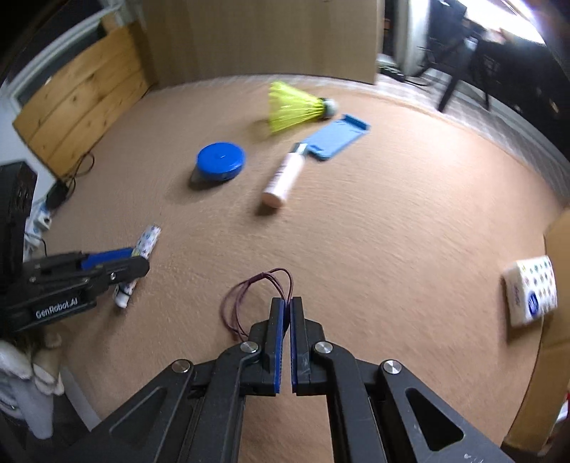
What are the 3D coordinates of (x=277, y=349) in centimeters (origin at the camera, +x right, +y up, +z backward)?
(-0.3, -4.0, -7.7)

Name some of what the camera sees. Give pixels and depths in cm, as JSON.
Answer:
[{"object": "tan carpet", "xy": [392, 232], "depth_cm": 17.4}]

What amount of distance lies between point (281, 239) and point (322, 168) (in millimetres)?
88

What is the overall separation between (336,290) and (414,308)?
0.219 ft

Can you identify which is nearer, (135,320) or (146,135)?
(135,320)

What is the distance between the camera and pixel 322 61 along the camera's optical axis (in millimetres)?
278

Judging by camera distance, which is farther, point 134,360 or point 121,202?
point 121,202

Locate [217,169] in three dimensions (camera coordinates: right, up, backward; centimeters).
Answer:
(-7.1, 7.9, -20.9)

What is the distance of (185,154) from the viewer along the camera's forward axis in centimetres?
26.1

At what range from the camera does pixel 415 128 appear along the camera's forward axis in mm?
226

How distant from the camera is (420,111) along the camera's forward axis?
0.799 ft

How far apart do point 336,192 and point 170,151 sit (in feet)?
0.813

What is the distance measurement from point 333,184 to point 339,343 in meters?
0.142

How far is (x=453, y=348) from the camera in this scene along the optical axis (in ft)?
0.408

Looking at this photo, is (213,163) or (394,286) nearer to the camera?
(394,286)

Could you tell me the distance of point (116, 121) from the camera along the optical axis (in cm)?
41.3

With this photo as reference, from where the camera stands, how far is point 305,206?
196 mm

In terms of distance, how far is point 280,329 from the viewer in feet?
0.301
